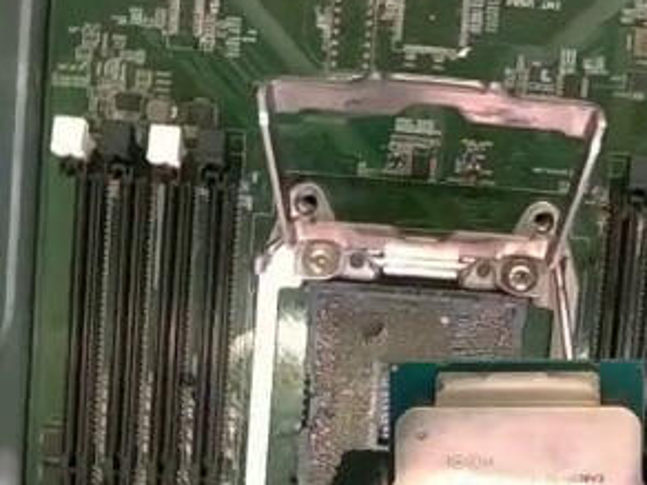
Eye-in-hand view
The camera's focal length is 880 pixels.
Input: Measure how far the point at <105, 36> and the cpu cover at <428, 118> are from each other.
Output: 3.1in
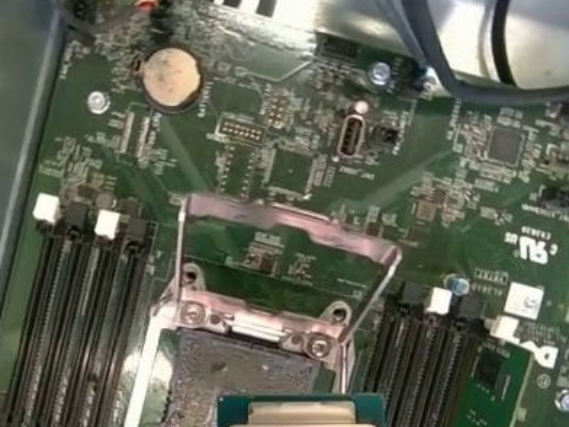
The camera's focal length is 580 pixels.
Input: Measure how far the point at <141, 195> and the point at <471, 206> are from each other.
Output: 4.7in
